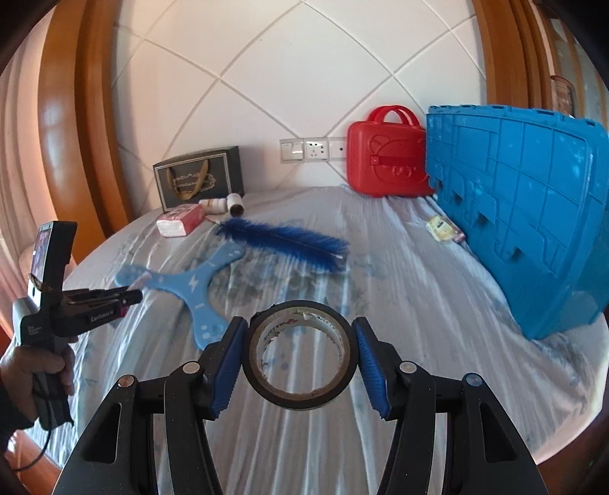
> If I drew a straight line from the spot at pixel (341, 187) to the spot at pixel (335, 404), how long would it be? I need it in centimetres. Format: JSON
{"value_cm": 72.4}
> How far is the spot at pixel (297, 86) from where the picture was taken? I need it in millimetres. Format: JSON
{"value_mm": 620}
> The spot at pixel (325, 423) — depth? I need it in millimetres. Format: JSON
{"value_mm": 186}
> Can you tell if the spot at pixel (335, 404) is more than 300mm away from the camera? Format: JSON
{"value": false}
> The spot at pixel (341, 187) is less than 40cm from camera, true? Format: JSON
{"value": false}
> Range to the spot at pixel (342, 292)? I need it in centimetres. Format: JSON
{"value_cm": 34.7}
